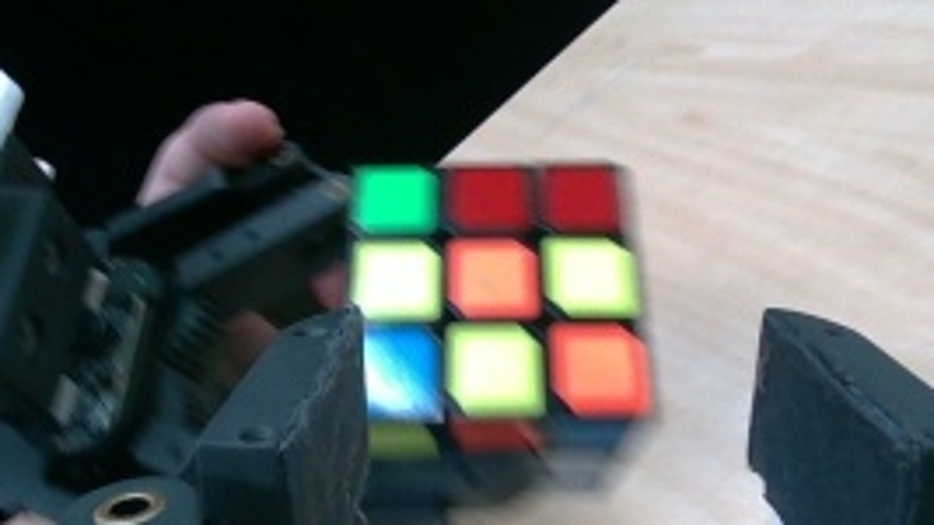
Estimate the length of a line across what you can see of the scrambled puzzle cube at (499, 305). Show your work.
Physical size ~ 6.7 cm
Edges: (491, 166), (511, 491)
Size in pixels = sqrt((511 - 491)**2 + (491 - 166)**2) = 326 px
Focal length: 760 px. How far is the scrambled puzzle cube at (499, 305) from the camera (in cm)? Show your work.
Distance from the camera = focal length * physical size / size in pixels = 760 * 6.7 / 326 = 15.6 cm
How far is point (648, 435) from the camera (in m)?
0.28
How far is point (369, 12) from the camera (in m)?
1.04
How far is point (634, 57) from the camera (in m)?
0.48
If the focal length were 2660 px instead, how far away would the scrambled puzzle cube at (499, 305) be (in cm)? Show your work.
Distance from the camera = focal length * physical size / size in pixels = 2660 * 6.7 / 326 = 54.7 cm
